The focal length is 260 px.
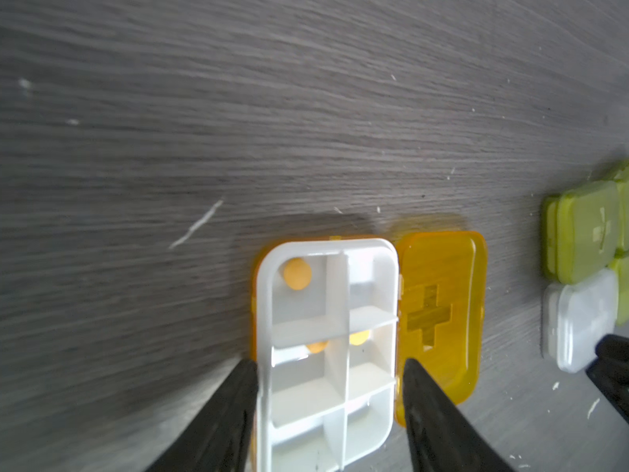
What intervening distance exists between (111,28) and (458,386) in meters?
0.224

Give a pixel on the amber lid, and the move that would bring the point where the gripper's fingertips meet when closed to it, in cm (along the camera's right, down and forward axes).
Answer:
(444, 295), offset (7.2, -1.5, 5.5)

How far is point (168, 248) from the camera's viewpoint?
93mm

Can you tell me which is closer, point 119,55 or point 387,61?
point 119,55

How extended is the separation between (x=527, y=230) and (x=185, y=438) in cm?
24.2

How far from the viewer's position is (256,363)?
95mm

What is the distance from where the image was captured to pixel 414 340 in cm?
14.6

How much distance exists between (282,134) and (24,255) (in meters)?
0.087

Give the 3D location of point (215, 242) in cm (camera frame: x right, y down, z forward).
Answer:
(-3.7, 0.2, 10.0)

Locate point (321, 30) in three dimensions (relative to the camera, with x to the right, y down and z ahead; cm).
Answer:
(0.3, -8.1, 10.9)

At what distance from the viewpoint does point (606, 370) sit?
0.135 metres

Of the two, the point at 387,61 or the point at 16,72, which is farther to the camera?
the point at 387,61

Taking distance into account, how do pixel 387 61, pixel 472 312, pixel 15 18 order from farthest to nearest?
1. pixel 472 312
2. pixel 387 61
3. pixel 15 18

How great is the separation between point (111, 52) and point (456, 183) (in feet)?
0.546

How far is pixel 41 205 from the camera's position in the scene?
0.078 meters

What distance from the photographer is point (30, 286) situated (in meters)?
0.079

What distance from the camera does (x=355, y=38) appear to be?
0.116m

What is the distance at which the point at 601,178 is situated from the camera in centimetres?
25.6
